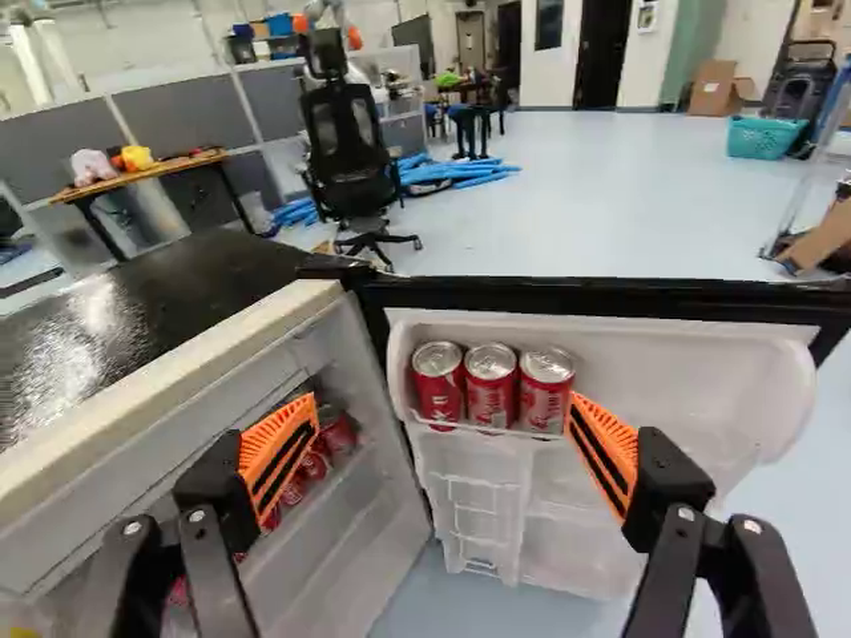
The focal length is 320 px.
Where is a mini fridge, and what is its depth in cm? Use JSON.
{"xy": [710, 362], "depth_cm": 28.8}
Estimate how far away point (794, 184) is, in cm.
238.6
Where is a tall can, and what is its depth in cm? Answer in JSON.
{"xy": [492, 362], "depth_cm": 33.4}
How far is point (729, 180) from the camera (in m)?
2.601
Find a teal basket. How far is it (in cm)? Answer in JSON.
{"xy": [754, 138], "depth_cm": 280.0}
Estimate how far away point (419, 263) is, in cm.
205.7
